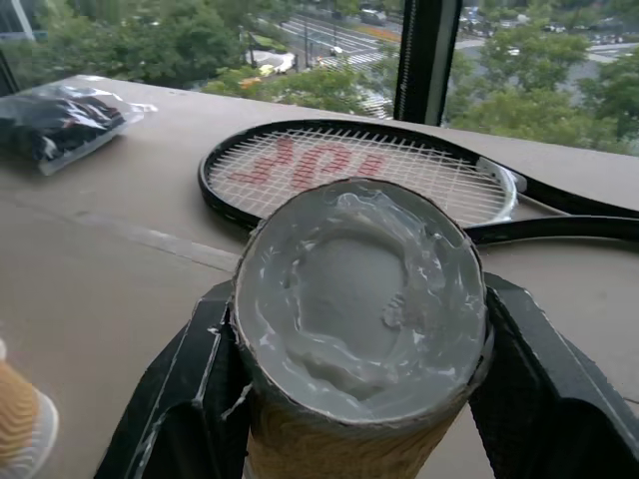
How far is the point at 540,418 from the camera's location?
6.3cm

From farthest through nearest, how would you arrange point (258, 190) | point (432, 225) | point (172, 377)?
point (258, 190) → point (432, 225) → point (172, 377)

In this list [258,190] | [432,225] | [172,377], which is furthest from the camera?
[258,190]

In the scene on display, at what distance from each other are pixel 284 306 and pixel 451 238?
0.037 metres

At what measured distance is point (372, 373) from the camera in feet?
0.223

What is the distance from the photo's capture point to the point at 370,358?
6.9cm

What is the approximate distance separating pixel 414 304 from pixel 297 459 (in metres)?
0.037

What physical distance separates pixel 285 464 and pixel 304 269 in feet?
0.129

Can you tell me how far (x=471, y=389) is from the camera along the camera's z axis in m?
0.065

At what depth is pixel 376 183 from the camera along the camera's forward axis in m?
0.089

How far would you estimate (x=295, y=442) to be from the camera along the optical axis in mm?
71

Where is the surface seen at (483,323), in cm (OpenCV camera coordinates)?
(3.0, 1.5, 7.0)

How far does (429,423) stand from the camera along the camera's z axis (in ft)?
0.211

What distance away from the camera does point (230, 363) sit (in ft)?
0.226

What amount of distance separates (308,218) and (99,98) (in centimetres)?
55.2

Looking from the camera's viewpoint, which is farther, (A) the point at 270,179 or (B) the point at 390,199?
(A) the point at 270,179

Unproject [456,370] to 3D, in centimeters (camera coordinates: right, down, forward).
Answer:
(2.4, 2.2, 6.6)

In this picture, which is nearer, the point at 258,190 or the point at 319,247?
the point at 319,247

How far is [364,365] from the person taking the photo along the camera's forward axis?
0.069 meters

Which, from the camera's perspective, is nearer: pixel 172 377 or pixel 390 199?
pixel 172 377

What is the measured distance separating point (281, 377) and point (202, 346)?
0.014 meters

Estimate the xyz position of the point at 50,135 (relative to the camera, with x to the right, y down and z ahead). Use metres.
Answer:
(-0.287, -0.113, 0.419)

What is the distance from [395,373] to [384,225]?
0.094 feet
